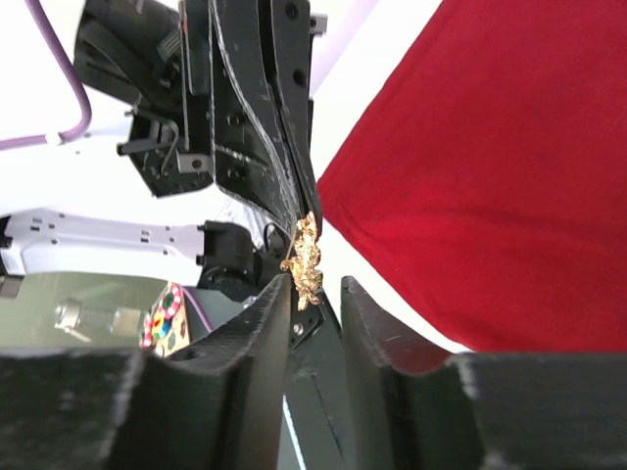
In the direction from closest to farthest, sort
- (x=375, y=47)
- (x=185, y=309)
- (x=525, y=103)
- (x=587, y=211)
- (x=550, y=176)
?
(x=587, y=211), (x=550, y=176), (x=525, y=103), (x=375, y=47), (x=185, y=309)

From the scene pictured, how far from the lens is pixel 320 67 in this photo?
673mm

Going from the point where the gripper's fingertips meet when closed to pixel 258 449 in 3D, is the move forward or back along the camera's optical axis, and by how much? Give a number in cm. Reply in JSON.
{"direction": "back", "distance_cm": 7.5}

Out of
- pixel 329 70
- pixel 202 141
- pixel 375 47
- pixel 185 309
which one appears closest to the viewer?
pixel 202 141

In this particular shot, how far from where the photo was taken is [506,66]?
0.39m

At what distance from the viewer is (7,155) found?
318 mm

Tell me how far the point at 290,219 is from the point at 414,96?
0.38 metres

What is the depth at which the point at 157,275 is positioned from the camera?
17.88 inches

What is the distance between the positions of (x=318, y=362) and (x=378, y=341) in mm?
415

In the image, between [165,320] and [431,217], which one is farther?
[165,320]

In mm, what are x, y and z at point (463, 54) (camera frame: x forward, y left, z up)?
(440, -169, 213)

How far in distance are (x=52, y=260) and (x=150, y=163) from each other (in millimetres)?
188

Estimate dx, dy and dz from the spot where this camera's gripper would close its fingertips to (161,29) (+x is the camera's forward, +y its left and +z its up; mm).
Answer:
(99, 102, 153)

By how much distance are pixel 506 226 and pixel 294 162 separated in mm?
247

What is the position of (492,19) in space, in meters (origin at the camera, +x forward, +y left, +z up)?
(0.424, -0.195, 0.245)

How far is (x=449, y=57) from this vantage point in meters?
0.46

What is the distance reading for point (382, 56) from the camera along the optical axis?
1.842 feet

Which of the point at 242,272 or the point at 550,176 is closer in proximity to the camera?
the point at 550,176

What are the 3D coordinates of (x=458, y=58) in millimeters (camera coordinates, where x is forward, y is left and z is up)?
(444, -165, 210)

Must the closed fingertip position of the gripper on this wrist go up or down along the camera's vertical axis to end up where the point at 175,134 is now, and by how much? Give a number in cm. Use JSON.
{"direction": "up", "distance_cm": 9.7}

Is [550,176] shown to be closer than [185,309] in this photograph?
Yes

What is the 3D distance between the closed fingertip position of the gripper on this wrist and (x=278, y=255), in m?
0.45

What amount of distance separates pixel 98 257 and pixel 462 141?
0.41 metres

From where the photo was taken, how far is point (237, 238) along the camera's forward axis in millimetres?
495

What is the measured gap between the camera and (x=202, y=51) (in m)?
0.20

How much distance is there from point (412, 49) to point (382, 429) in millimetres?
545

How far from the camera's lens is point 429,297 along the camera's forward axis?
38.5 cm
